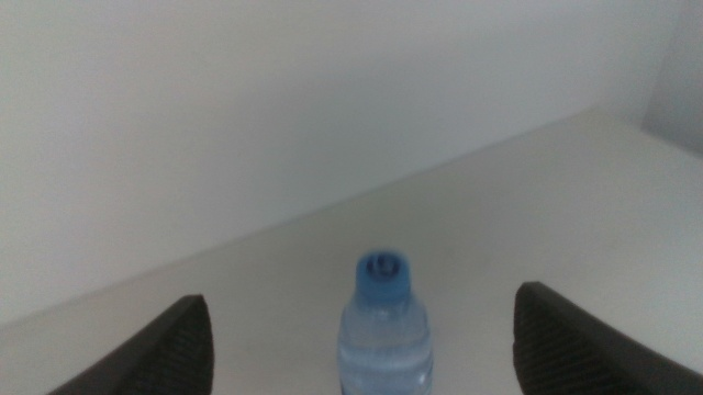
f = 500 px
distance from camera to the bottle at (382, 318) (cm) = 31.4
the point at (666, 138) distance from lens (cm) = 81.0
depth reading for the point at (242, 79) (cm) = 45.6
distance camera to the point at (644, 160) (cm) = 67.6
